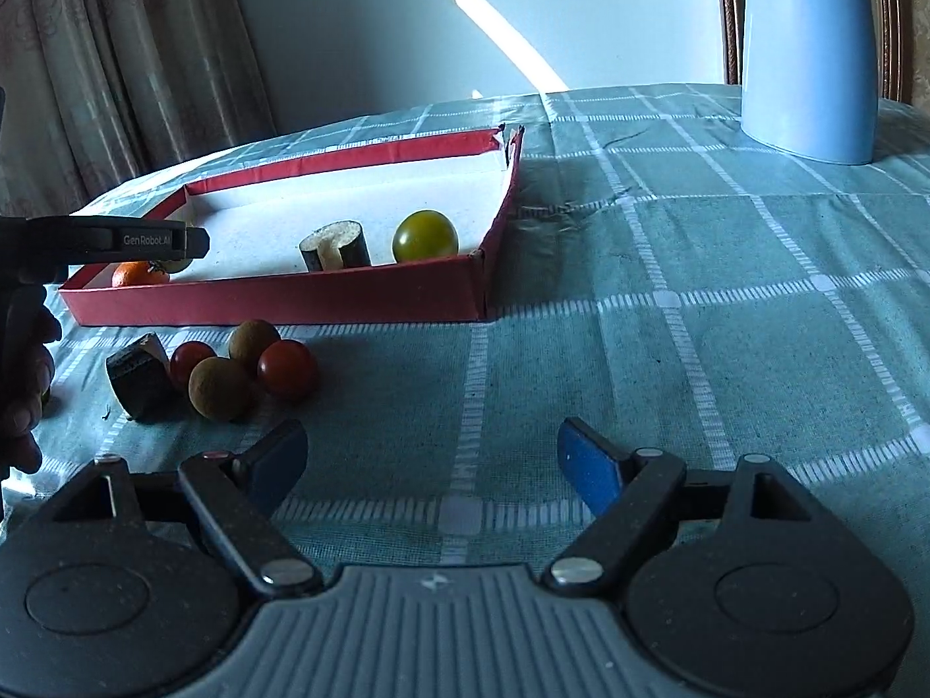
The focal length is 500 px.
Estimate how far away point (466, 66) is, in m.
1.072
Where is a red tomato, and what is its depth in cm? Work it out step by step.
Position in the image: (290, 374)
Opposite edges: (269, 346), (308, 395)
Apparent size = √((308 − 269)² + (395 − 346)²) = 63 px
True size ≈ 2.7 cm
Depth = focal length × true size ÷ apparent size = 500 × 2.7 ÷ 63 = 21.4 cm
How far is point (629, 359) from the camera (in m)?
0.186
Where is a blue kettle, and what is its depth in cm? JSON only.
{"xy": [809, 52], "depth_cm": 27.9}
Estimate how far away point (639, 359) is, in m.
0.185
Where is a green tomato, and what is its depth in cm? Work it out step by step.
Position in the image: (425, 233)
Opposite edges: (394, 238), (454, 230)
Apparent size = √((454 − 394)² + (238 − 230)²) = 61 px
True size ≈ 3.2 cm
Depth = focal length × true size ÷ apparent size = 500 × 3.2 ÷ 61 = 26.2 cm
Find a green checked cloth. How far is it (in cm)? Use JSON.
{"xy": [703, 293], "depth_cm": 21.0}
